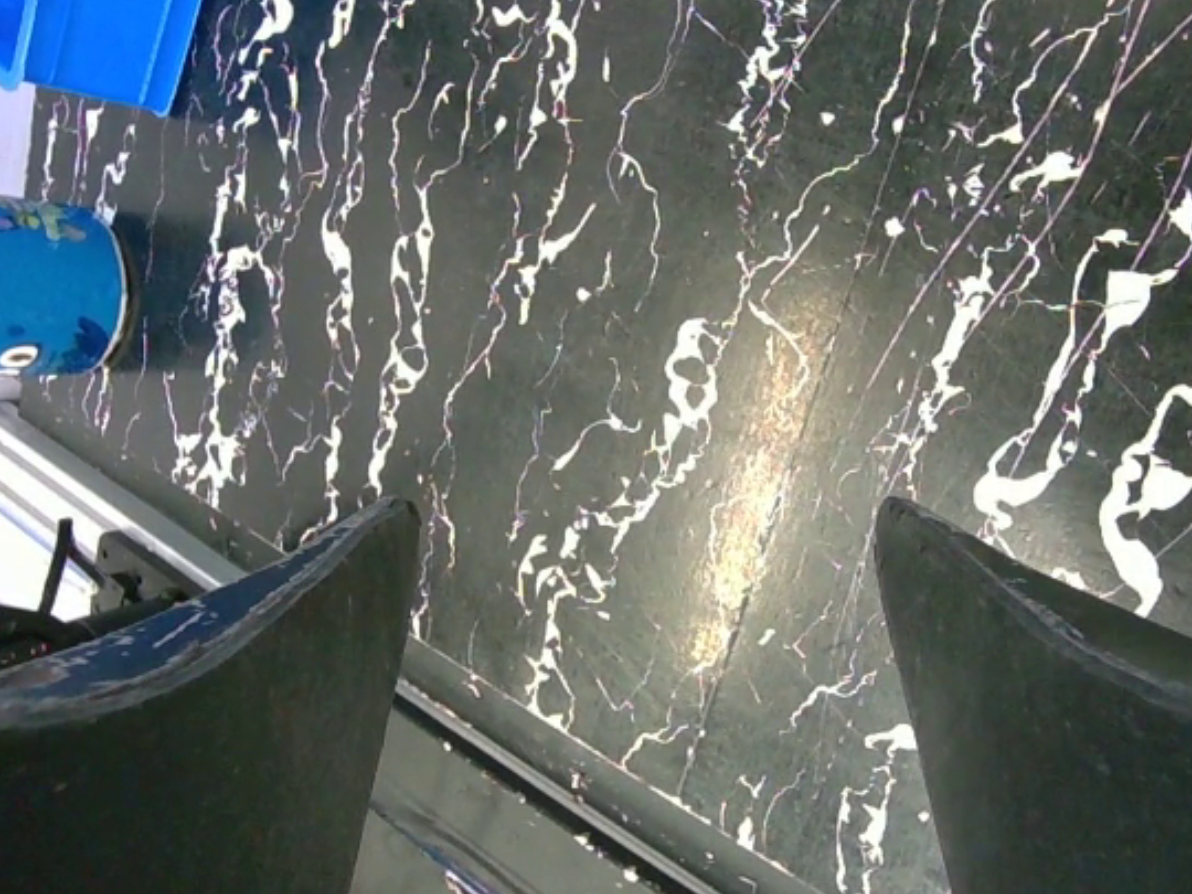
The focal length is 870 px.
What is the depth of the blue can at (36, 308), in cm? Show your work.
Actual size ≈ 10.4 cm
Endpoints: (36, 201), (36, 374)
Size in the image = 374 - 201 = 173 px
Distance from the camera = focal length · actual size / size in the image = 870 · 10.4 / 173 = 52.3 cm
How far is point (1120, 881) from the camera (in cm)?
7.3
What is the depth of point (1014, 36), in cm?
28.7
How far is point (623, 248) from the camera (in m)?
0.366
